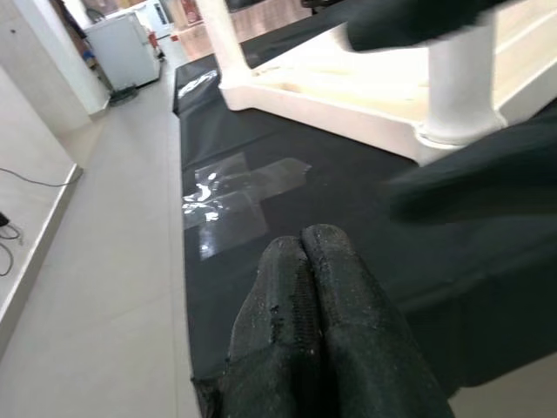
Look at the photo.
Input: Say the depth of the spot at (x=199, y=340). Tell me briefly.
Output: The distance between the lens and the spot at (x=199, y=340) is 23.0cm.
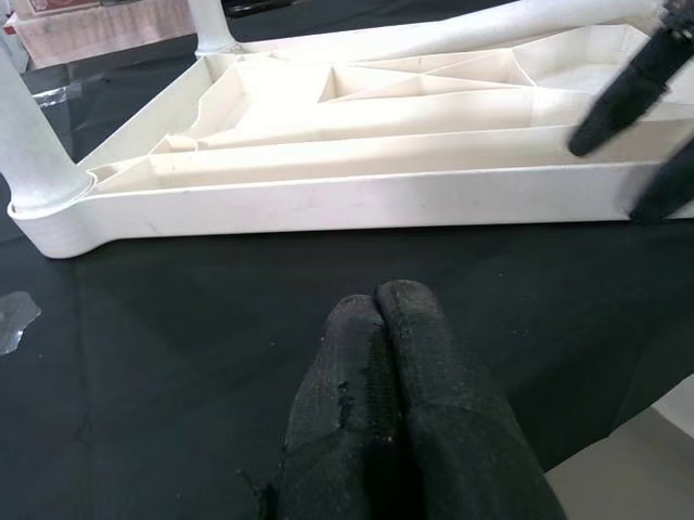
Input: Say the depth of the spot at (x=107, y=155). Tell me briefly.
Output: The distance between the lens and the spot at (x=107, y=155) is 29.4cm.
